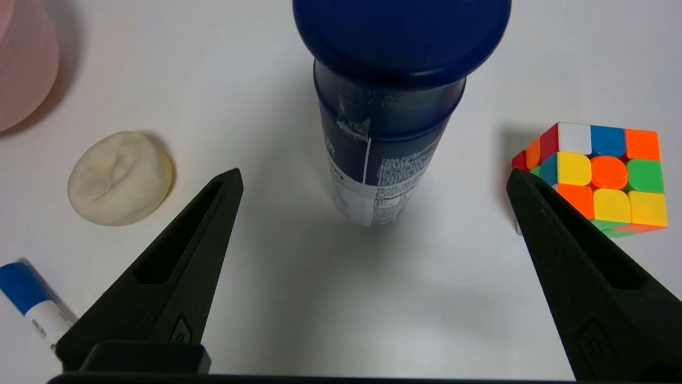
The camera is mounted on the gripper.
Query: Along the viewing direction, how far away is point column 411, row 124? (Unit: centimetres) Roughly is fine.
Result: 9 centimetres
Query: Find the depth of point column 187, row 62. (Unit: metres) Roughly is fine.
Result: 0.29 metres
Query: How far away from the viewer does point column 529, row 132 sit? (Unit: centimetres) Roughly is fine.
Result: 26 centimetres
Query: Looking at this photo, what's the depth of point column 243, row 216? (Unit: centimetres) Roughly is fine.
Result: 25 centimetres
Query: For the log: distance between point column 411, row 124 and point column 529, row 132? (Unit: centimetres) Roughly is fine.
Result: 21 centimetres
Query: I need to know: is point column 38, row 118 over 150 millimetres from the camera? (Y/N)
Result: Y
